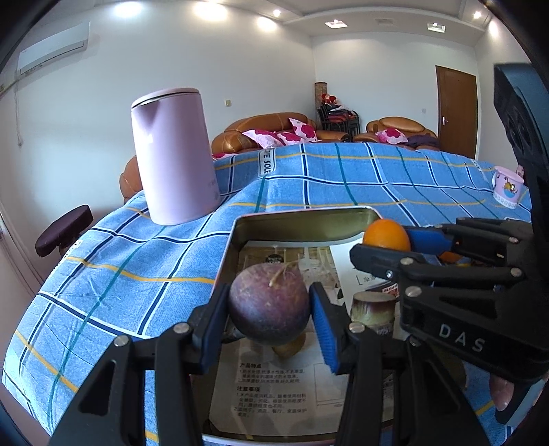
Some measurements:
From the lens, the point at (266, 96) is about 272.4 cm away.
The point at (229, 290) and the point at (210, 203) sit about 25.3 cm from each other.
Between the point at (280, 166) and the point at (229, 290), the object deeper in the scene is the point at (280, 166).
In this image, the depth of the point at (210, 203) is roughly 33.6 cm.
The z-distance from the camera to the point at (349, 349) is 6.8 cm.
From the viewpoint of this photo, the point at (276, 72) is 269.7 cm away.
